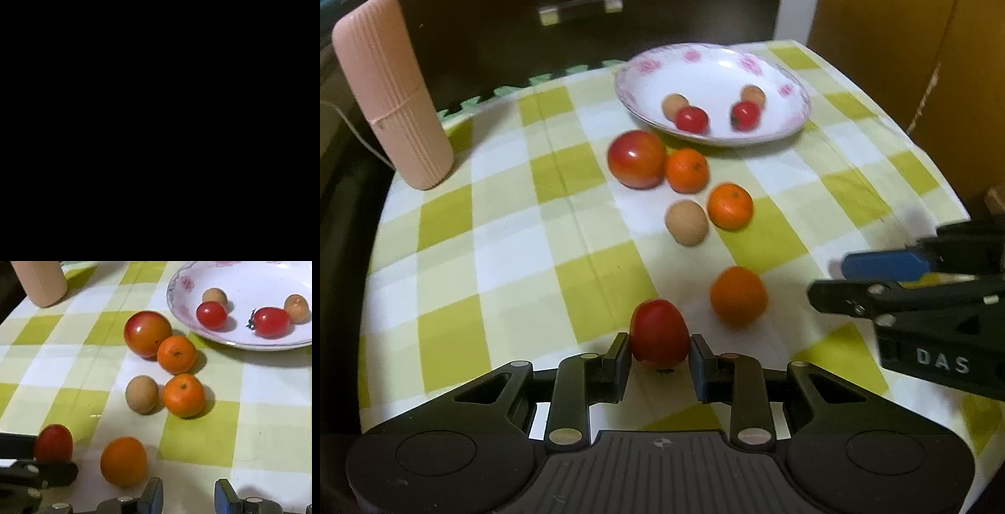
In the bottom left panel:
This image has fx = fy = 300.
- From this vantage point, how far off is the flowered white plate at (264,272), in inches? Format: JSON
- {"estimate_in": 12.3}
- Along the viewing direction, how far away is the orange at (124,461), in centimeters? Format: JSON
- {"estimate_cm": 19.2}
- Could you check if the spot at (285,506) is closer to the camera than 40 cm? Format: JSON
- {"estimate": true}
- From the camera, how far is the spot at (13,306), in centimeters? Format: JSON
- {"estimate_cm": 43.1}
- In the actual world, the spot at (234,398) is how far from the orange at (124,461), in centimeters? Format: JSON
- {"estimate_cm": 10.1}
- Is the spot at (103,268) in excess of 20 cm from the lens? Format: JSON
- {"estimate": true}
